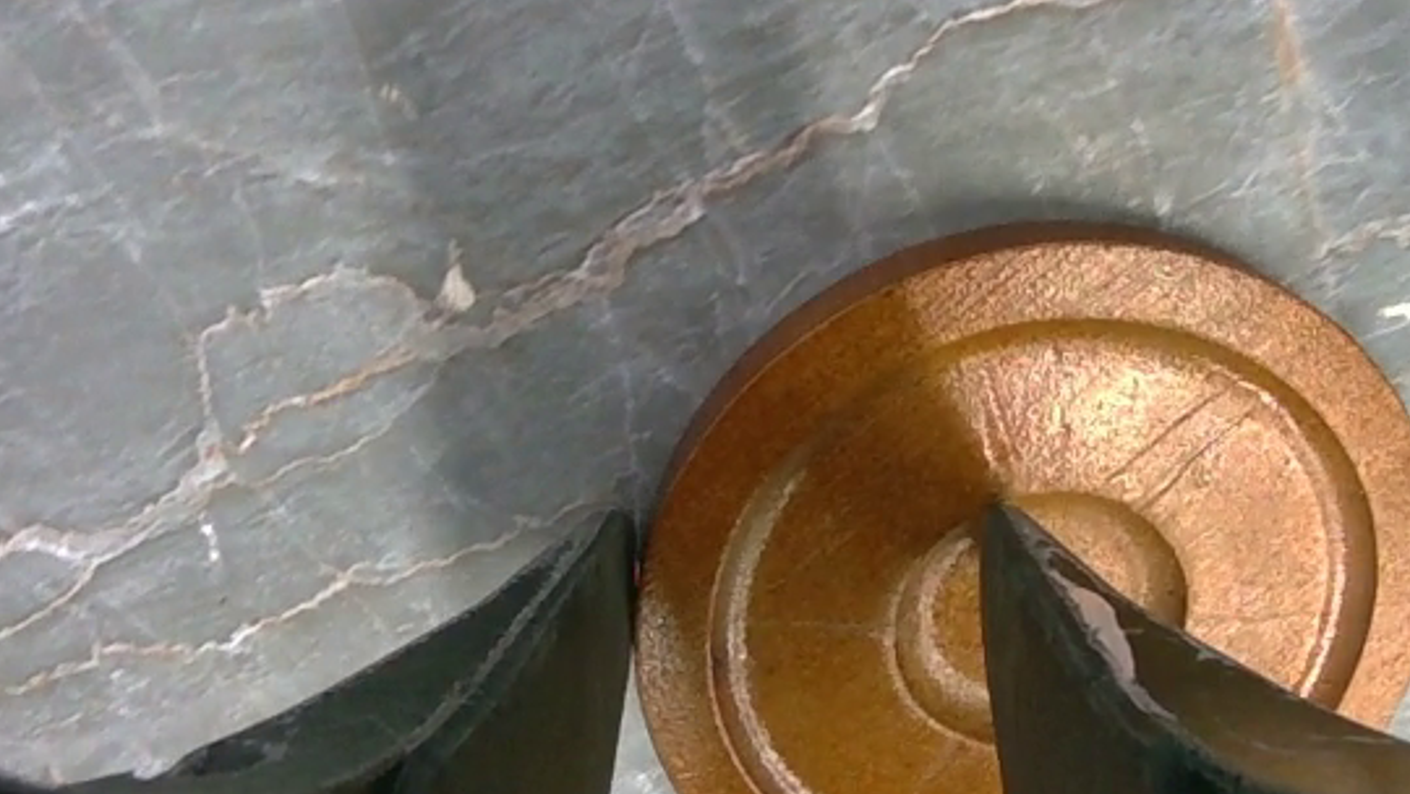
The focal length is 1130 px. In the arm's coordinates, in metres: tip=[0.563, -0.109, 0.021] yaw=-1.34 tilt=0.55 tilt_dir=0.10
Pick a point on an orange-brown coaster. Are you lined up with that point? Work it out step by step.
Orange-brown coaster: at (1056, 369)
Where the gripper would land: (802, 528)
Gap right in the picture ~ 0.032 m
Gap up in the picture ~ 0.022 m
Picture right, in the arm's axes = (cos(yaw), sin(yaw)) = (cos(-1.34), sin(-1.34)) = (0.229, -0.973)
Picture up, in the arm's axes = (-sin(yaw), cos(yaw)) = (0.973, 0.229)
Move = gap right * picture right + gap up * picture up = 0.032 * (0.229, -0.973) + 0.022 * (0.973, 0.229) = (0.029, -0.026) m
Target = tip + move = (0.563, -0.109) + (0.029, -0.026) = (0.592, -0.135) m
Distance to move = sqrt(0.029**2 + (-0.026)**2) = 0.039 m
Lined up (within 0.02 m)? 0.039 >= 0.02, so no
